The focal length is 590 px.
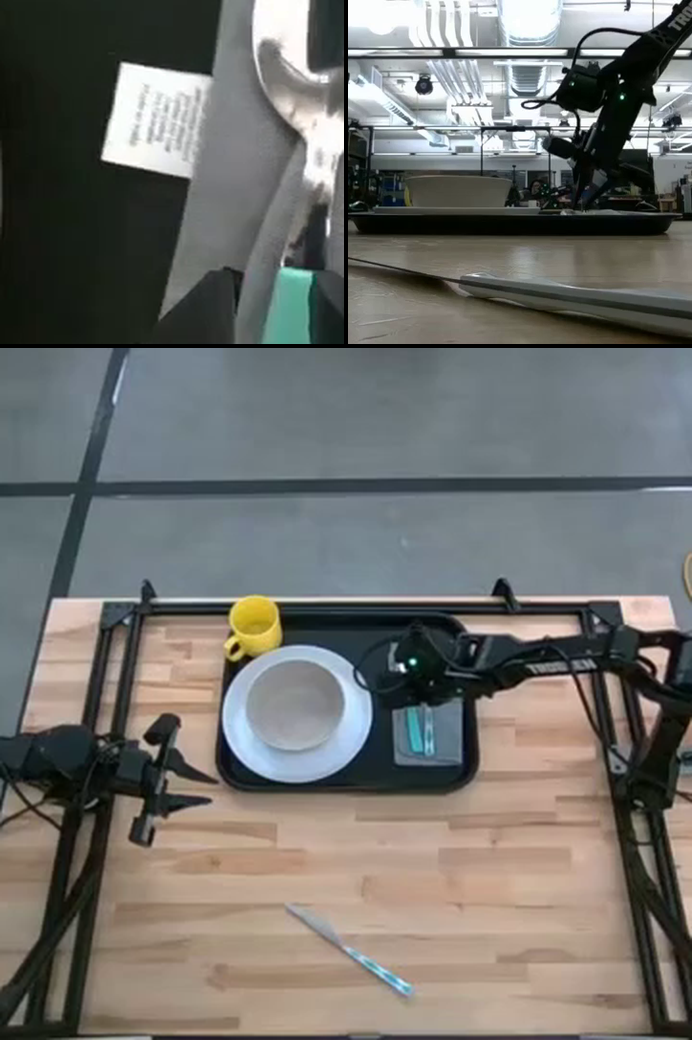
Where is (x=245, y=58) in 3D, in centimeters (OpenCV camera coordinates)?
(1.7, -2.5, 13.2)

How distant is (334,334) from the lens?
0.086m

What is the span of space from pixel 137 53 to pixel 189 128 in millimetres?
23

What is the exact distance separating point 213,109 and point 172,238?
32mm

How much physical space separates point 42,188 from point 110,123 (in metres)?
0.025

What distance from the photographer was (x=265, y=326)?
0.403 ft

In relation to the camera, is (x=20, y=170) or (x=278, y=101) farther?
(x=20, y=170)

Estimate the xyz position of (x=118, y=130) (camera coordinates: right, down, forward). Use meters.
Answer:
(-0.013, -0.010, 0.147)

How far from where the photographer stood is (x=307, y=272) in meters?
0.120

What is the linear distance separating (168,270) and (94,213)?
2.4cm

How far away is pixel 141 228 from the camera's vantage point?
0.470ft

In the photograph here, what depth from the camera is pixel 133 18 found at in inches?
5.77

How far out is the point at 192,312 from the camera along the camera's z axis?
84mm

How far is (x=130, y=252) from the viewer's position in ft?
0.473

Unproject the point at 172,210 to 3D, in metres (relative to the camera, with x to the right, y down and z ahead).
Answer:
(0.000, 0.009, 0.140)

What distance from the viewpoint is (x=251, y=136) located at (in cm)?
12.9

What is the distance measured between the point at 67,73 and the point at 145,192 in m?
0.037

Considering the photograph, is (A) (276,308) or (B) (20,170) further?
(B) (20,170)

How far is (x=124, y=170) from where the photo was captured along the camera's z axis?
5.74 inches
